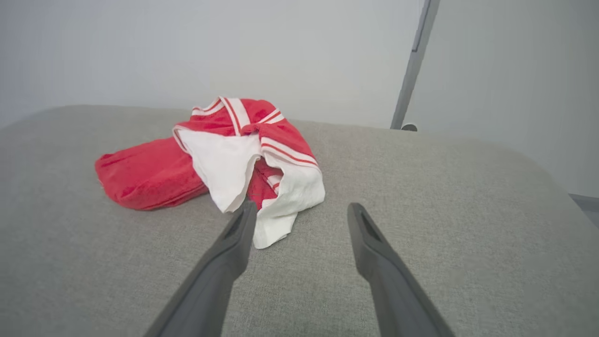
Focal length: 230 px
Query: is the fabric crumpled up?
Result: yes, it's crumpled
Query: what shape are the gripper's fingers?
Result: they're long and narrow, like slanted bars.
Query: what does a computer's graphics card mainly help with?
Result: drawing images on the screen
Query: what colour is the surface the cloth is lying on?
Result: grey
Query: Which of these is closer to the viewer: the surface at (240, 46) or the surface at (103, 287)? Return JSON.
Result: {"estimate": "surface at (103, 287)"}
